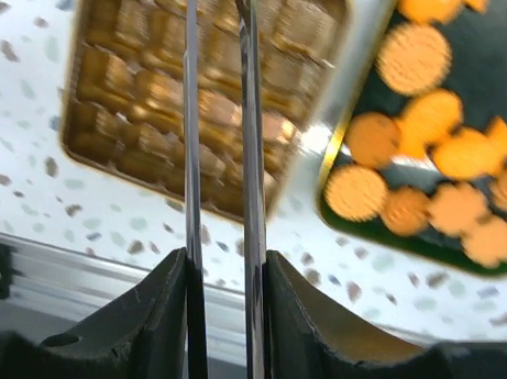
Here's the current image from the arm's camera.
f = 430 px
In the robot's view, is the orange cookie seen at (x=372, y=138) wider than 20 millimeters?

Yes.

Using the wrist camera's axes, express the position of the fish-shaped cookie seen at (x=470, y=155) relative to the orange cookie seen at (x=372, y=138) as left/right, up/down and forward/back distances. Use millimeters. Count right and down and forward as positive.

[70, 14, -11]

